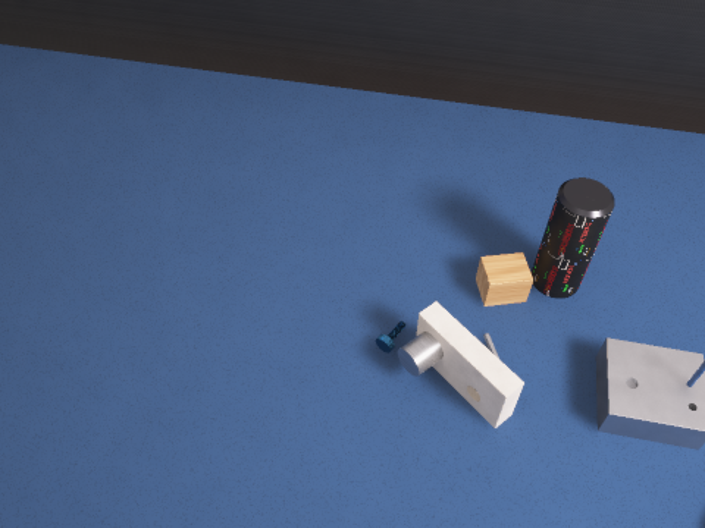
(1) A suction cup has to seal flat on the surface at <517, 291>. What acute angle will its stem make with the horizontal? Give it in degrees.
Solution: Roughly 0 deg.
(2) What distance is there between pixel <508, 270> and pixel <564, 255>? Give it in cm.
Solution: Roughly 5.9 cm.
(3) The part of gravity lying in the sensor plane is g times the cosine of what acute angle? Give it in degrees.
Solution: Roughly 51 deg.
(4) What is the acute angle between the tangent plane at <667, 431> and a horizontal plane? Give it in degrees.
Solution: Roughly 89 deg.
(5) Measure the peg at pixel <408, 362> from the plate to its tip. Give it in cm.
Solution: Roughly 3.1 cm.
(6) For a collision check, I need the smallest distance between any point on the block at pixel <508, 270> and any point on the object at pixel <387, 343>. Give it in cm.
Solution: Roughly 9.0 cm.
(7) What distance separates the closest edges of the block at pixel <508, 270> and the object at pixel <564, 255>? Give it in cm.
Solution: Roughly 1.3 cm.
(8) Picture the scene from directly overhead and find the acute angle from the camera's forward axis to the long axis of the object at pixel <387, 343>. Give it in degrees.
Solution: Roughly 39 deg.
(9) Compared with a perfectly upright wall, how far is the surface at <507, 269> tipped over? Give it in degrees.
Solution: Roughly 90 deg.
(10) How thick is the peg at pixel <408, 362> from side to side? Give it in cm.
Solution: Roughly 3.1 cm.
